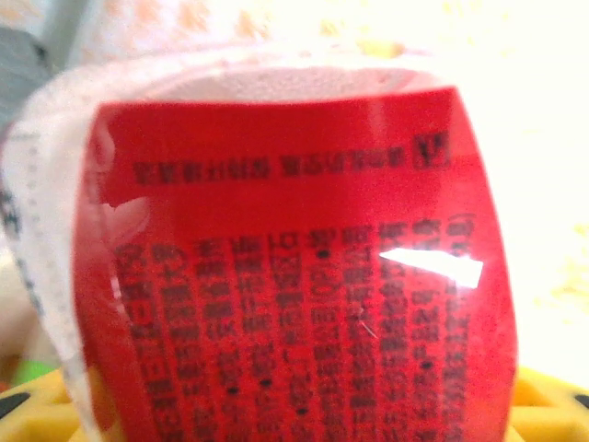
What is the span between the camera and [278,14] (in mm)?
289

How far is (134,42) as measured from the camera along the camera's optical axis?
0.441 meters

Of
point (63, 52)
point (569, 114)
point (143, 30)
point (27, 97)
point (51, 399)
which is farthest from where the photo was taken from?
point (63, 52)

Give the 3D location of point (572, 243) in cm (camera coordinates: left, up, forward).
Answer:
(-13.8, -1.3, 17.9)

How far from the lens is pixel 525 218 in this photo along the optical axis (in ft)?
0.627

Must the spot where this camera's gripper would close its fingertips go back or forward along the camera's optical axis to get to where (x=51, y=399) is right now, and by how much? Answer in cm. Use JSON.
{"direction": "back", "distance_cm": 3.2}

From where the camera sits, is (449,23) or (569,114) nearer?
(569,114)

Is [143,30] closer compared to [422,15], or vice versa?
[422,15]

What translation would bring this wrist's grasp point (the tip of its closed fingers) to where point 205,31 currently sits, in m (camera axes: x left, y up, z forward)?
(0.091, 0.218, 0.257)

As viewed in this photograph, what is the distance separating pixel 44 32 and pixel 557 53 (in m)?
0.659

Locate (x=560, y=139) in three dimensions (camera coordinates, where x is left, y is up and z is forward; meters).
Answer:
(-0.131, 0.039, 0.178)

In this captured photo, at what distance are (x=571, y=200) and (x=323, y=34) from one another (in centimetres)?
19.3

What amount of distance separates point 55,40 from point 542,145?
25.78 inches

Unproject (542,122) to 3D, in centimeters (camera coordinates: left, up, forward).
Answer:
(-12.5, 4.9, 18.2)

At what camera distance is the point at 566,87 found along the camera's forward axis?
0.574 feet

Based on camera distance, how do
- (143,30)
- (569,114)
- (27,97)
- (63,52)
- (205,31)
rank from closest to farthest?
(569,114) → (205,31) → (143,30) → (27,97) → (63,52)

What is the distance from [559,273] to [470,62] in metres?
0.124

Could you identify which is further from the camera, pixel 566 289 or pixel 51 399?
pixel 566 289

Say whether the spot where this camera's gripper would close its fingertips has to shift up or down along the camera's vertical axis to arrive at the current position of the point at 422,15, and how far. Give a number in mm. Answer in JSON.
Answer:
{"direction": "up", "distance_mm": 158}

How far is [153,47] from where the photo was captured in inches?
16.39

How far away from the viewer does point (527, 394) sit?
2.51 inches

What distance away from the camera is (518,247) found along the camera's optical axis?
19.4 centimetres

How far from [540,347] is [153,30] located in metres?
0.469

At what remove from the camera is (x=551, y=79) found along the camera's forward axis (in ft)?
0.585

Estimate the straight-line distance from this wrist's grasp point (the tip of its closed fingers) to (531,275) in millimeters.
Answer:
160

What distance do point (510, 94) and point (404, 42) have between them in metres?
0.073

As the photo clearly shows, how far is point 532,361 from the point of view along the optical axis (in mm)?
196
